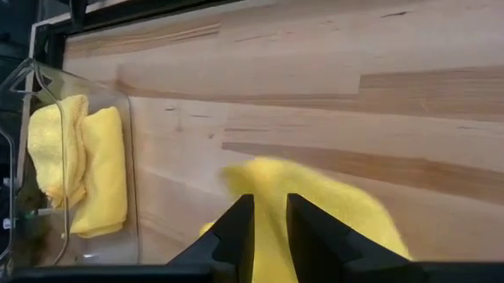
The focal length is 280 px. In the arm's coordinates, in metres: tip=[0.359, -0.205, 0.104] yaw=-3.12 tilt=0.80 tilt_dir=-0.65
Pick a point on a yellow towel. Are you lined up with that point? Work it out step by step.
Yellow towel: at (48, 130)
Going straight down, the gripper lands at: (361, 197)
Offset right in the picture: about -0.358 m
Offset up in the picture: about 0.078 m
Picture right, in the arm's axes = (cos(yaw), sin(yaw)) = (cos(-3.12), sin(-3.12)) = (-1.000, -0.022)
Picture up, in the arm's axes = (-sin(yaw), cos(yaw)) = (0.022, -1.000)
Move = offset right * picture right + offset up * picture up = -0.358 * (-1.000, -0.022) + 0.078 * (0.022, -1.000) = (0.360, -0.070) m
New position = tip + move = (0.359, -0.205) + (0.360, -0.070) = (0.719, -0.275) m
Distance to move = sqrt(0.360^2 + (-0.070)^2) = 0.367 m
Lined up (within 0.02 m)? 0.367 >= 0.02, so no
